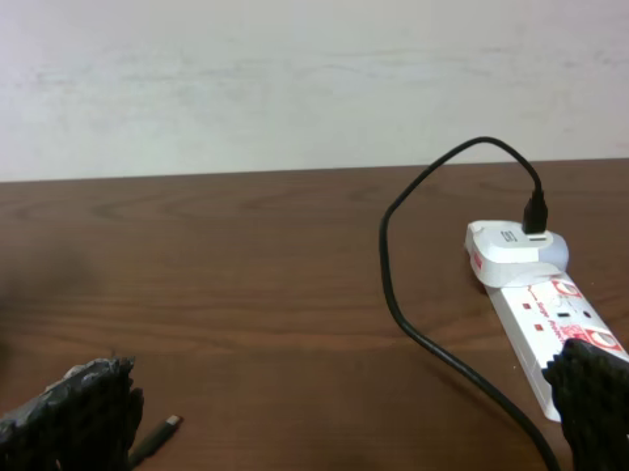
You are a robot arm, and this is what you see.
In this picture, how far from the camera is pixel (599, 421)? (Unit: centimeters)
About 7.3 cm.
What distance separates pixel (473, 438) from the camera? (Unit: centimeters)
About 24.7 cm.
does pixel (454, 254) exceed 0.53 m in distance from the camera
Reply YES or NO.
NO.
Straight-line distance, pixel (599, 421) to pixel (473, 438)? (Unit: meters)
About 0.200 m.
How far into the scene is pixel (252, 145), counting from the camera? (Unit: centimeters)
About 60.0 cm.
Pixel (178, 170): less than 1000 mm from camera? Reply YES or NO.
YES.
